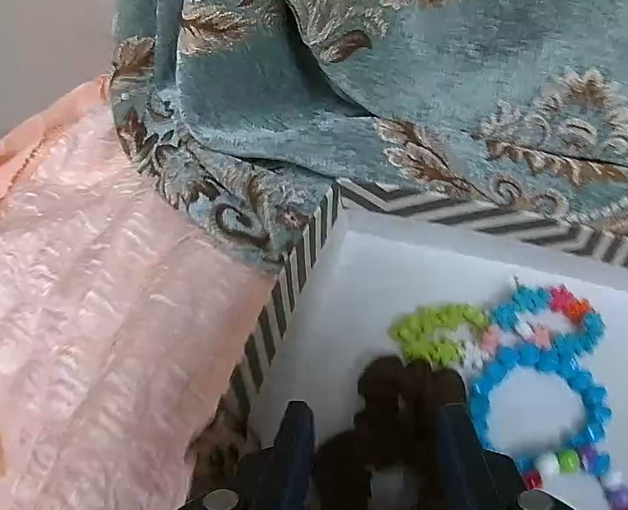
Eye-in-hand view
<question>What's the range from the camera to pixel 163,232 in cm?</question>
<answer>25.8 cm.</answer>
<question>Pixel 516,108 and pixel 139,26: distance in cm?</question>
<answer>23.1 cm.</answer>
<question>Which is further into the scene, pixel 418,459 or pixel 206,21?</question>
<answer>Pixel 206,21.</answer>
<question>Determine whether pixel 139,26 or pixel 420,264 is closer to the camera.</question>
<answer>Pixel 420,264.</answer>
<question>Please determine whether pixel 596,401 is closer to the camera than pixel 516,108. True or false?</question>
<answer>True.</answer>
